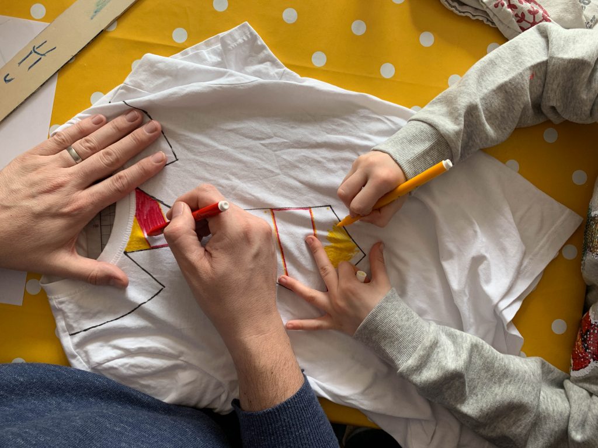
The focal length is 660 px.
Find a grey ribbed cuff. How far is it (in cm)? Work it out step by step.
Location: (393, 329)
Edge pixels: (378, 303), (408, 359)
Size in pixels = sqrt((408 - 378)**2 + (359 - 303)**2) = 64 px
True size ~ 5.3 cm
Depth = focal length * true size / size in pixels = 660 * 5.3 / 64 = 54.7 cm
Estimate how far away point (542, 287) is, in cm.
59.5
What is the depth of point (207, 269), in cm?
52.3
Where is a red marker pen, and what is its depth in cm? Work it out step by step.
Location: (196, 216)
Edge pixels: (148, 233), (228, 203)
Size in pixels = sqrt((228 - 148)**2 + (233 - 203)**2) = 85 px
True size ~ 6.7 cm
Depth = focal length * true size / size in pixels = 660 * 6.7 / 85 = 52.0 cm
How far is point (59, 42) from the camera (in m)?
0.596
